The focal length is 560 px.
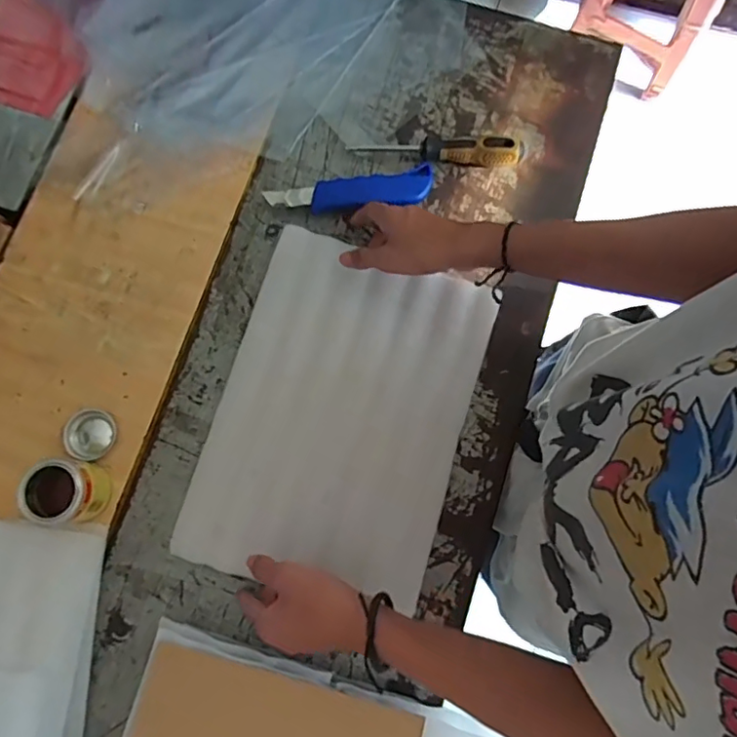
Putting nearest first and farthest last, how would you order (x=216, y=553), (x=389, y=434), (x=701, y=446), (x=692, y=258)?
(x=701, y=446), (x=692, y=258), (x=216, y=553), (x=389, y=434)

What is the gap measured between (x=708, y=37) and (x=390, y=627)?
189.7 centimetres

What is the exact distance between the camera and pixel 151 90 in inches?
24.83

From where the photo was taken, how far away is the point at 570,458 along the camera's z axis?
35.7 cm

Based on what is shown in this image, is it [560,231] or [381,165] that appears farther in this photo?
[381,165]

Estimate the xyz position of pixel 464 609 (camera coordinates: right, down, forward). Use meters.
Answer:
(0.091, 0.228, 0.535)

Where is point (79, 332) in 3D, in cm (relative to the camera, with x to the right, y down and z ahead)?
(-29.4, -3.6, 57.4)

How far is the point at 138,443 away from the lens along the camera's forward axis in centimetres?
55.8

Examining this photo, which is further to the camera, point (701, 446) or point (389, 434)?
point (389, 434)

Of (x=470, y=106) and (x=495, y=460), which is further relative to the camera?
(x=470, y=106)

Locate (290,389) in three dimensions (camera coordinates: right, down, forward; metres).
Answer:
(-0.079, 0.021, 0.576)

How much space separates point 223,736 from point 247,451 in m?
0.262

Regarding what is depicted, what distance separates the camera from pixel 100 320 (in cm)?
57.7

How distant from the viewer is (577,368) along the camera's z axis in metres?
0.411

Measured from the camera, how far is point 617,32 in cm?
147.0

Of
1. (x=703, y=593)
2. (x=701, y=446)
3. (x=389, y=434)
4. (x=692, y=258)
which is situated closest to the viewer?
(x=703, y=593)

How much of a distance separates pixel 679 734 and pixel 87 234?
0.630 meters

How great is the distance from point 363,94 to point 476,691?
58.3cm

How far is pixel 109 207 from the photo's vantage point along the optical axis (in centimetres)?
60.2

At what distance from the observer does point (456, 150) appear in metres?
0.591

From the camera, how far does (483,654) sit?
40.5cm

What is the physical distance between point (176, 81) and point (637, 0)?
1605mm

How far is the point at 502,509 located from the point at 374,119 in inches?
17.21
